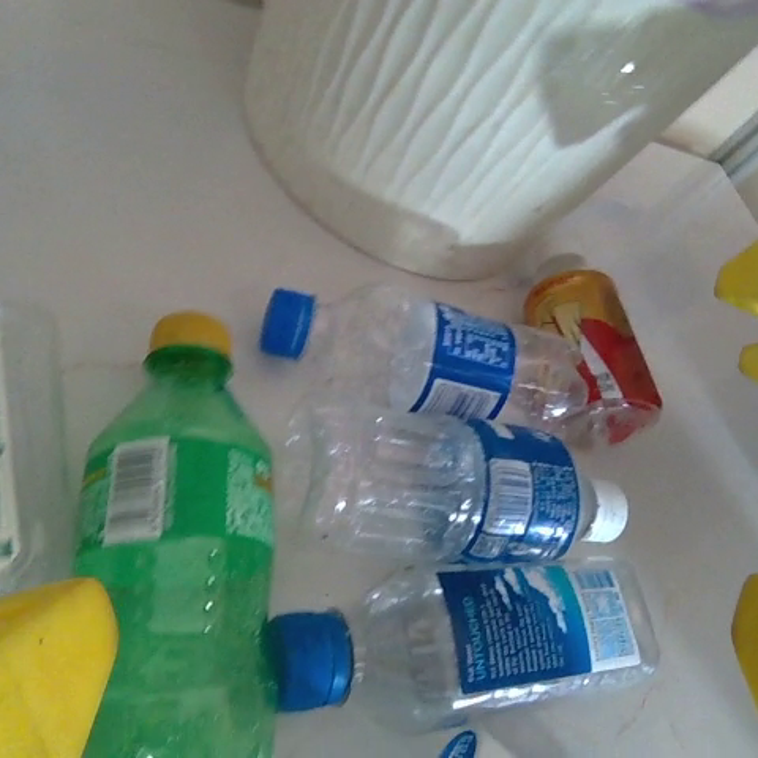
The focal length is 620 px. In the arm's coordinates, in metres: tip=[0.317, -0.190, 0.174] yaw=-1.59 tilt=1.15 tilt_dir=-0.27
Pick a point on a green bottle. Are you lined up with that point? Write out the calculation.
Green bottle: pixel (177, 528)
Where the gripper would land if it went straight down: (233, 706)
Offset right in the image ≈ -0.026 m
Offset up in the image ≈ 0.044 m
Image right, in the arm's axes = (cos(yaw), sin(yaw)) = (cos(-1.59), sin(-1.59)) = (-0.019, -1.000)
Image up, in the arm's axes = (-sin(yaw), cos(yaw)) = (1.000, -0.019)
Move = offset right * image right + offset up * image up = -0.026 * (-0.019, -1.000) + 0.044 * (1.000, -0.019) = (0.044, 0.025) m
New position = tip + move = (0.317, -0.190) + (0.044, 0.025) = (0.361, -0.165) m
Length of the move = sqrt(0.044^2 + 0.025^2) = 0.051 m
Lined up (within 0.02 m)? 0.051 >= 0.02, so no
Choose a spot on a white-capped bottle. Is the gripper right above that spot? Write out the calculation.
White-capped bottle: pixel (376, 480)
Where the gripper would land if it went straight down: (233, 706)
Offset right in the image ≈ 0.039 m
Offset up in the image ≈ 0.077 m
Image right, in the arm's axes = (cos(yaw), sin(yaw)) = (cos(-1.59), sin(-1.59)) = (-0.019, -1.000)
Image up, in the arm's axes = (-sin(yaw), cos(yaw)) = (1.000, -0.019)
Move = offset right * image right + offset up * image up = 0.039 * (-0.019, -1.000) + 0.077 * (1.000, -0.019) = (0.076, -0.040) m
New position = tip + move = (0.317, -0.190) + (0.076, -0.040) = (0.393, -0.230) m
Length of the move = sqrt(0.076^2 + (-0.040)^2) = 0.086 m
Lined up (within 0.02 m)? 0.086 >= 0.02, so no
